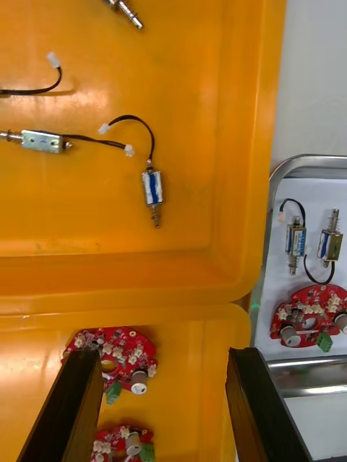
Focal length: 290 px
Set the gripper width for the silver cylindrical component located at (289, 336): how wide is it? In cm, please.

1.6 cm

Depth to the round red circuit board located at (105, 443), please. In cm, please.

30.4 cm

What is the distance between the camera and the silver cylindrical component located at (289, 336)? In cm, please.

29.8 cm

